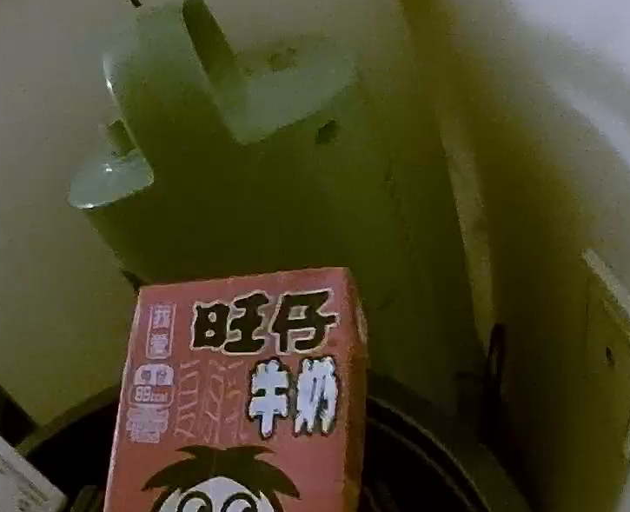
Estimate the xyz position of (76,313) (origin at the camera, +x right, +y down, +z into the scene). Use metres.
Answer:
(-0.242, 0.053, 0.509)

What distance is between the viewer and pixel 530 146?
1.096ft

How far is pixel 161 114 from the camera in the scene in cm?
21.2

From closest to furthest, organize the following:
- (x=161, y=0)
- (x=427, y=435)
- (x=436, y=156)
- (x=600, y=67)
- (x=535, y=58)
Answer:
(x=427, y=435)
(x=600, y=67)
(x=535, y=58)
(x=161, y=0)
(x=436, y=156)

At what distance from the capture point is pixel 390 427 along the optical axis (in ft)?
0.64

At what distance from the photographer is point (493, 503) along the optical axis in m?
0.15

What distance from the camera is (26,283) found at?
0.48m

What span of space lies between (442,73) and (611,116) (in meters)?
0.26

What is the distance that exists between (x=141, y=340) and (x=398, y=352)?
9.21 inches

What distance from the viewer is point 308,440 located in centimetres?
9.3

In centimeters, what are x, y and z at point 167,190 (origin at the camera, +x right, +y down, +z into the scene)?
(-6.3, -3.0, 22.8)

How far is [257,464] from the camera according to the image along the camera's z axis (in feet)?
0.30

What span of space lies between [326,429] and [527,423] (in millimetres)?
474

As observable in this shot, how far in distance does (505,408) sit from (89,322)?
46.6 cm

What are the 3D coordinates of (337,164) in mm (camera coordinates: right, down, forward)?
(11, -42, 246)

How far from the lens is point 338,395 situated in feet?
0.32

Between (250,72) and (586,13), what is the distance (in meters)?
0.18

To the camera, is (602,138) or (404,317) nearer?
(602,138)

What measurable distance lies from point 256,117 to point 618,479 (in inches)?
11.44

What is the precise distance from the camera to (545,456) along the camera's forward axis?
1.440ft

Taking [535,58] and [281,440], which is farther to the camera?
[535,58]

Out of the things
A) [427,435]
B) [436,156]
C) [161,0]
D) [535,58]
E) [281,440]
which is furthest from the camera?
[436,156]

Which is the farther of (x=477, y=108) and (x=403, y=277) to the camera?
(x=477, y=108)
